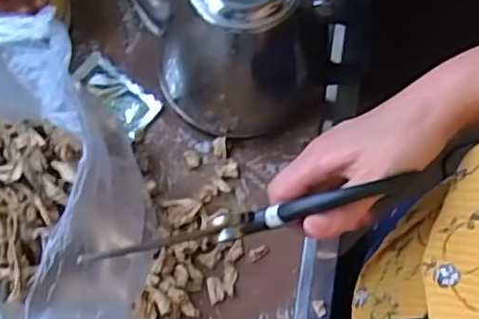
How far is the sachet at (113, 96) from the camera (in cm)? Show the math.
Edges: (80, 63), (151, 126)
Physical span ≈ 9.0 cm
Span in the image = sqrt((151 - 80)^2 + (126 - 63)^2) = 95 px
Focal length ≈ 610 px
Depth = focal length * physical span / span in the image = 610 * 9.0 / 95 = 57.8 cm
